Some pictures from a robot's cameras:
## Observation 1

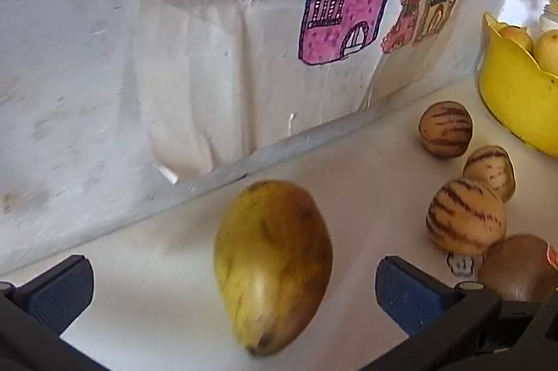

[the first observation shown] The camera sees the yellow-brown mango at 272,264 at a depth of 16.3cm.
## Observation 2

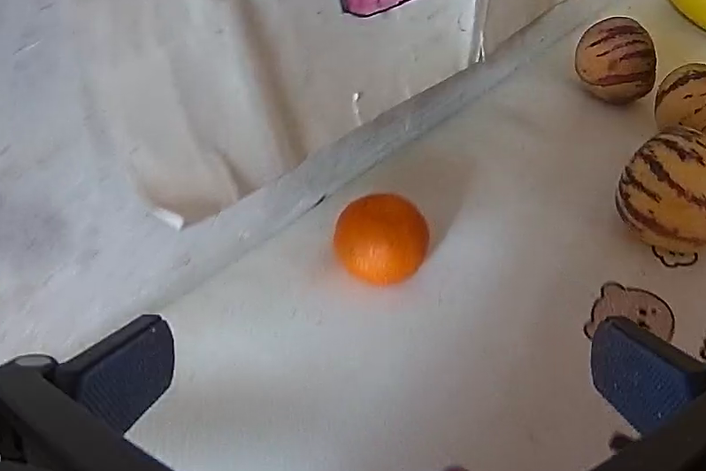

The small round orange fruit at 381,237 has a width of 3.3cm.
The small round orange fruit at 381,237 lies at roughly 22.0cm from the camera.
